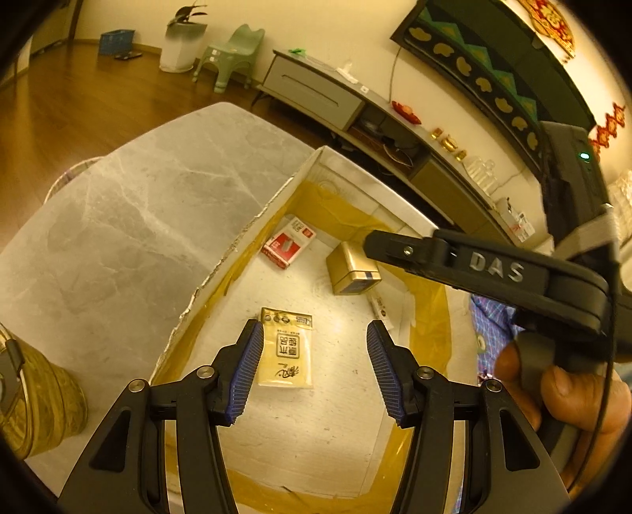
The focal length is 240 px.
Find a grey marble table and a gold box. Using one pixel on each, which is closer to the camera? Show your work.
Grey marble table: at (138, 222), depth ≈ 23.1 cm
Gold box: at (352, 269), depth ≈ 27.9 cm
Comparison: 23.1 < 27.9
Closer to the camera: grey marble table
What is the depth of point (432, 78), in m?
1.121
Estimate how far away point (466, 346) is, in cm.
20.3
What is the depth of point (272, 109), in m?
1.494
